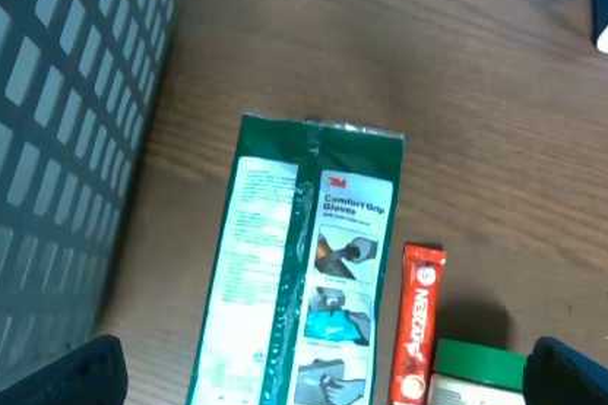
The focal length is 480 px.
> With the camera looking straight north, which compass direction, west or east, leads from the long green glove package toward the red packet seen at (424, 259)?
east
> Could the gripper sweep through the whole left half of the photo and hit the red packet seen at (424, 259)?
no
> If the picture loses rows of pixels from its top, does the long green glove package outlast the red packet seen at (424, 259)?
yes
